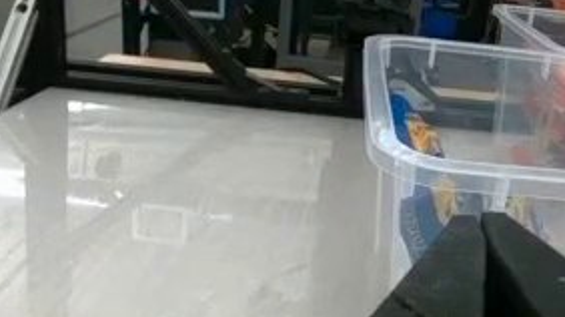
(1) Which sits closer to the camera, pixel [335, 157] or pixel [249, 215], in this frame?
Solution: Pixel [249, 215].
(2) Depth ordering question: pixel [405, 53] in front of pixel [221, 15] relative to the camera?
Solution: Yes.
(3) Next: pixel [261, 47] or pixel [245, 229], which is closer to the camera?
Solution: Pixel [245, 229].
(4) Let me know the depth of pixel [11, 185].
Solution: 54.1cm.
(5) How much is the distance from pixel [335, 157] to pixel [405, 53]?
Solution: 20.1cm.
(6) Estimate, in the real 3D scene, the distance from pixel [11, 185] to pixel [221, 15].
Solution: 231.9cm.
